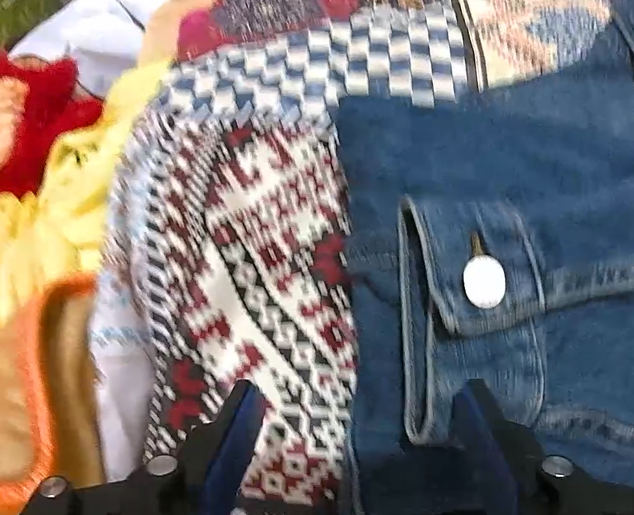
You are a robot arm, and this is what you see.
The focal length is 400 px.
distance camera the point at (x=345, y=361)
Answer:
about 184 millimeters
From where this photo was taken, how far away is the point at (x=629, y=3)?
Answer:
about 176 millimeters
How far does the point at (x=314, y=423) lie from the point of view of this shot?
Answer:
about 172 millimeters
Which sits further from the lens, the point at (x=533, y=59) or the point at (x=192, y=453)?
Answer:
the point at (x=533, y=59)
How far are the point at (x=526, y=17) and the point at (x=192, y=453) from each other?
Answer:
about 357 millimeters
